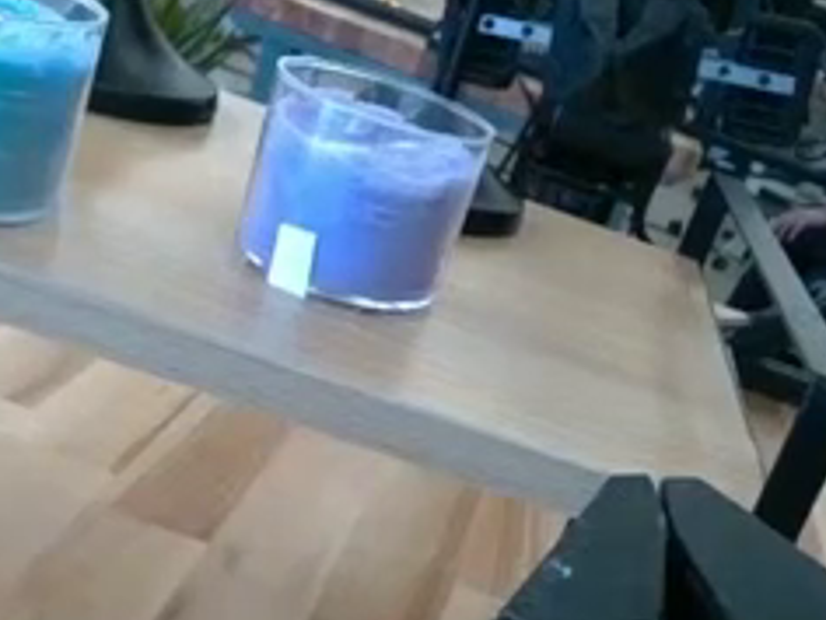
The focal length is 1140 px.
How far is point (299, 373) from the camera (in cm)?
22.9
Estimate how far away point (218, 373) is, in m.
0.228
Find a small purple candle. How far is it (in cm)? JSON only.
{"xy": [376, 152], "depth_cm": 25.3}
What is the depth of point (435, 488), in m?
0.491
